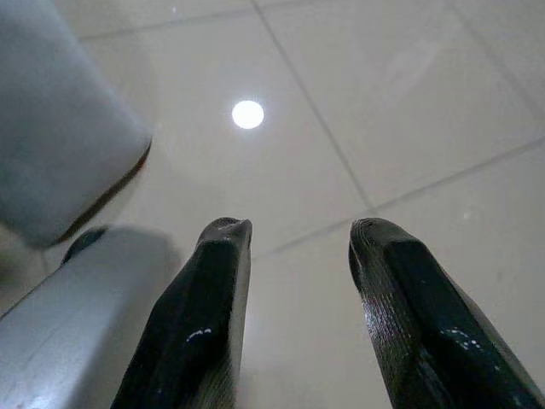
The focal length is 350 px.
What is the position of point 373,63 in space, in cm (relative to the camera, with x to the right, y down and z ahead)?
(24.4, -33.9, 83.2)

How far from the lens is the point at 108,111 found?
49.7cm

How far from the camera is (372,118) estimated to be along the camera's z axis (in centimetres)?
77.7

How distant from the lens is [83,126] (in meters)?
0.463

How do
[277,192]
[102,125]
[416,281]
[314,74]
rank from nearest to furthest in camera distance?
[416,281]
[102,125]
[277,192]
[314,74]

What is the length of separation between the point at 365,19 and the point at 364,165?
1.397ft

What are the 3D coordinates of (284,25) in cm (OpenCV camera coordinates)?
(2.8, -42.8, 82.4)

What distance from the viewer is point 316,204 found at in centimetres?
65.3

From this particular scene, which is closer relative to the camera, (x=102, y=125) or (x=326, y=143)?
(x=102, y=125)

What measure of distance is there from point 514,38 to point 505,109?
0.834 ft

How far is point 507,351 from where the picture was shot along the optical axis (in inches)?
2.51

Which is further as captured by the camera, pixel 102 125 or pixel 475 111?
pixel 475 111

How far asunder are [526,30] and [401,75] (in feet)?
1.476

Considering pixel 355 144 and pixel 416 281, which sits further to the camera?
pixel 355 144

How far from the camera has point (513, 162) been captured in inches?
31.86

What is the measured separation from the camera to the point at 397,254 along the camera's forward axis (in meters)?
0.071

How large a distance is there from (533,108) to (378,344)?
1028 millimetres

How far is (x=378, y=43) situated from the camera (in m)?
0.856

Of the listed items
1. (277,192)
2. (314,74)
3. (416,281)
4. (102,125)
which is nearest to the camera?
(416,281)

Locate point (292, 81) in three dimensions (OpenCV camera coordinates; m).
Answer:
(0.043, -0.271, 0.765)

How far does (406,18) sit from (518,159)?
0.453 meters

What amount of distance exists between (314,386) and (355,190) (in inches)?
13.95

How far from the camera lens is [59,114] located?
0.428 metres
